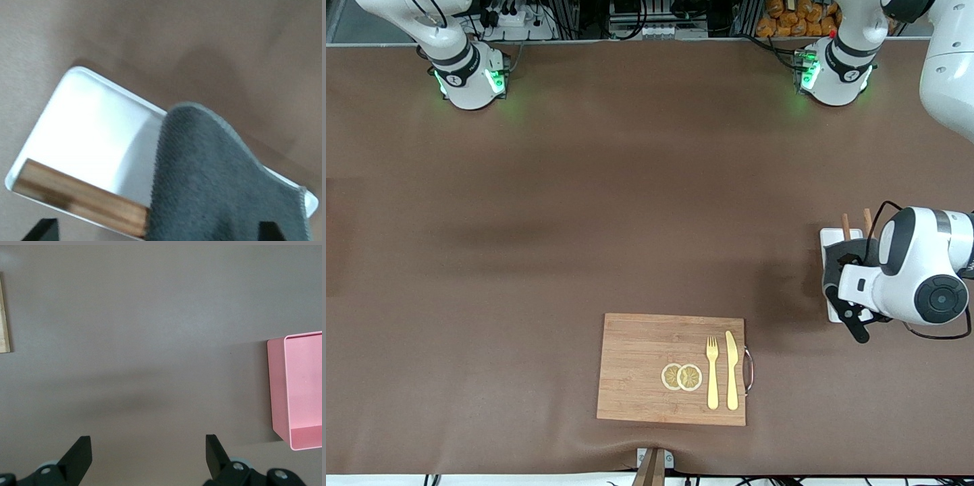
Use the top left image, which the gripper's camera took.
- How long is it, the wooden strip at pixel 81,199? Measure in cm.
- Probably 6.1 centimetres.
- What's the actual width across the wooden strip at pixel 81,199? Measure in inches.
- Approximately 0.5 inches.
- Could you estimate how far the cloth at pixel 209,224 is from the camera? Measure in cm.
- Around 16.9 centimetres.
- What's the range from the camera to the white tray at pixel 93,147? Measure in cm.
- Approximately 24.5 centimetres.
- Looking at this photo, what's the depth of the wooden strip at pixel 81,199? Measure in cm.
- I'd estimate 14.6 centimetres.
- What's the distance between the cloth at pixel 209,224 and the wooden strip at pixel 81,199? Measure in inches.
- approx 2.5 inches
